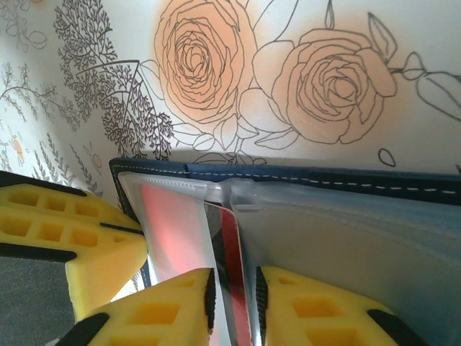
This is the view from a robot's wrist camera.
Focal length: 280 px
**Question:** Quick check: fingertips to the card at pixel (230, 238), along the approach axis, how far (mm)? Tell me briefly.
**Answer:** 7 mm more.

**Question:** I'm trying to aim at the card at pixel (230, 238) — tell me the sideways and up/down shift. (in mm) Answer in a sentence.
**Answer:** Adjust 2 mm left and 12 mm up.

